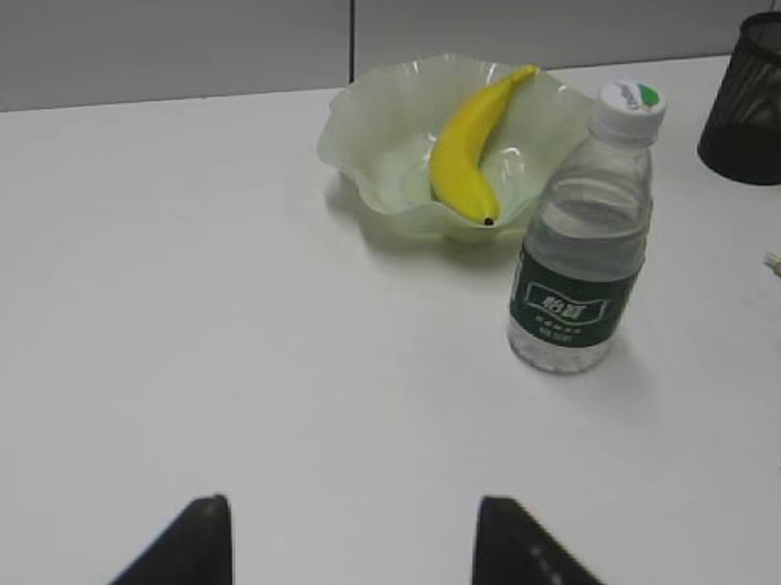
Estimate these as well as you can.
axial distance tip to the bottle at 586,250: 0.29 metres
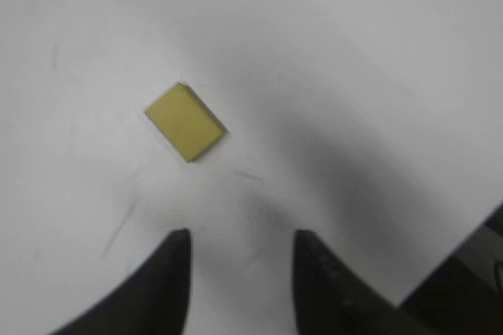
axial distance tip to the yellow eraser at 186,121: 0.08 metres
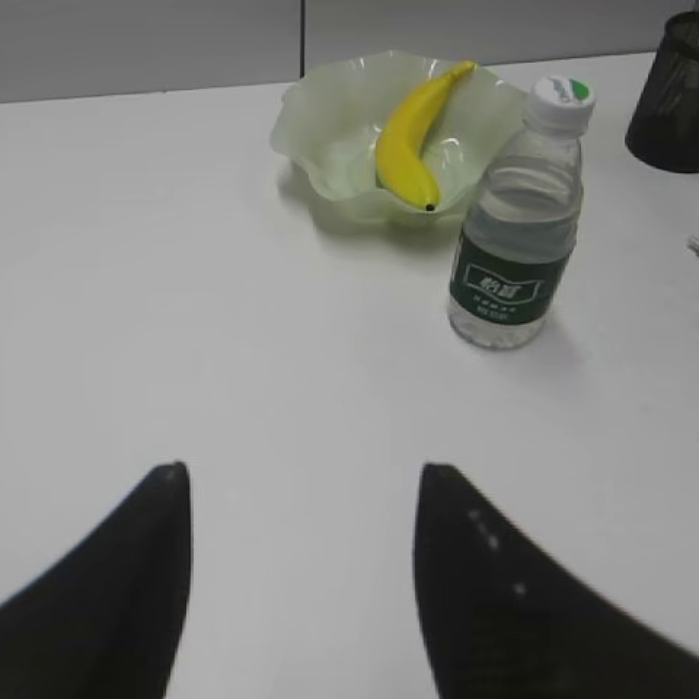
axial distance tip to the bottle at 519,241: 0.29 metres
